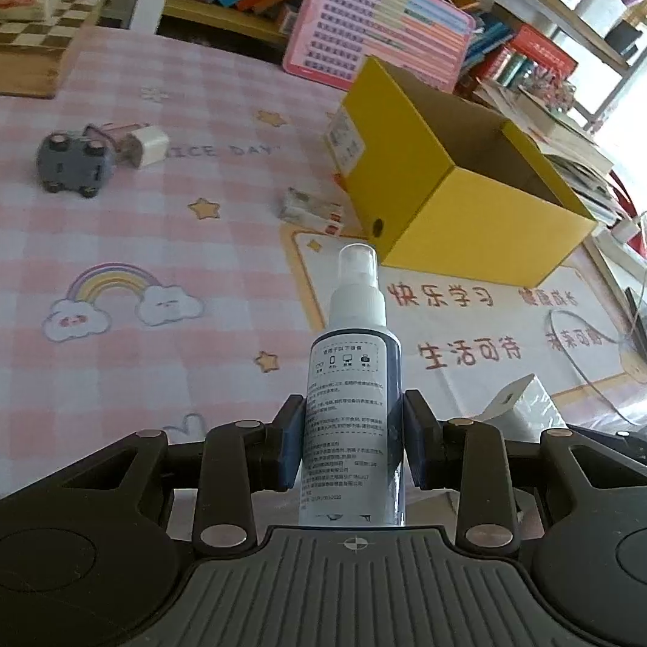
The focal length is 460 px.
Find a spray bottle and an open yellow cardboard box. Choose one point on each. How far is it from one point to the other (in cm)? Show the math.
Spray bottle: at (354, 379), depth ~ 13.6 cm
Open yellow cardboard box: at (454, 191), depth ~ 35.9 cm
Difference across the image ~ 13.6 cm
Depth difference = 35.9 - 13.6 = 22.3 cm
Distance = sqrt(difference across the image**2 + depth difference**2) = sqrt(13.6**2 + 22.3**2) = 26.1 cm
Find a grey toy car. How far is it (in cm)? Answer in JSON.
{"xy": [76, 163], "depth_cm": 27.4}
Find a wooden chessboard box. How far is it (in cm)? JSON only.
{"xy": [11, 47], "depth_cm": 28.5}
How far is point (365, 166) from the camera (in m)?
0.445
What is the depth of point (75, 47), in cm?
36.7
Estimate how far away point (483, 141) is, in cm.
59.5
